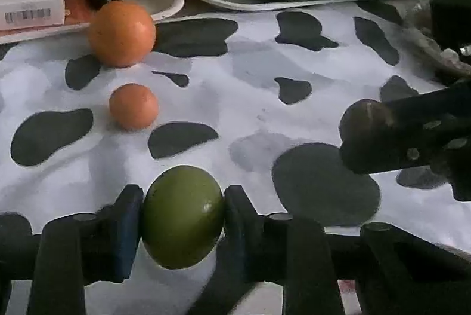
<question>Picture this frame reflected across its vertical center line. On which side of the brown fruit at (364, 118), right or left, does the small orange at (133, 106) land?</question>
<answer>right</answer>
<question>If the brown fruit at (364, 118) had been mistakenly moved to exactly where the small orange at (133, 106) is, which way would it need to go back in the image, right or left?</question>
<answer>right</answer>
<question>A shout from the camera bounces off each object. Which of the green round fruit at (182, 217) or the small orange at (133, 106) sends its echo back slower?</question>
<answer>the small orange</answer>
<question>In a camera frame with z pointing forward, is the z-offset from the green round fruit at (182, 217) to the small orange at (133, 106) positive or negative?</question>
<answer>positive</answer>
